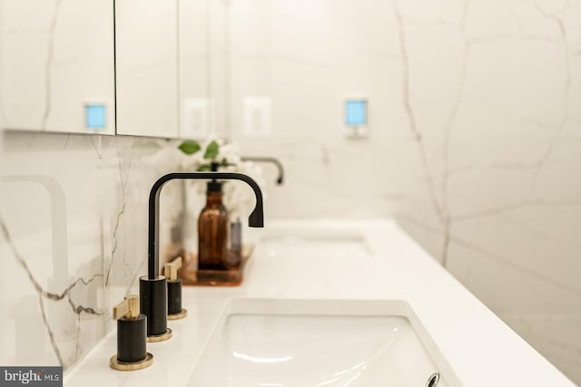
Give me the range from the camera to the wooden tray at <213, 275>. Answer: approximately 1.71 metres
Depth of the white outlet plate at <257, 116> from the viewer? Answer: approximately 2.52 metres
which one closer to camera, the black faucet at <153, 277> or the point at <351, 62>? Answer: the black faucet at <153, 277>
The amber glass bottle at <213, 231> to the point at <351, 62>, how far? Answer: approximately 0.93 metres
Which of the brass base of faucet handle at <131, 364> and the amber glass bottle at <213, 231> is at the front, depth-wise? Answer: the brass base of faucet handle
Taking depth into account, what's the distance between the black faucet at <153, 277> and the wooden tray at <213, 275>? Answer: approximately 0.35 metres
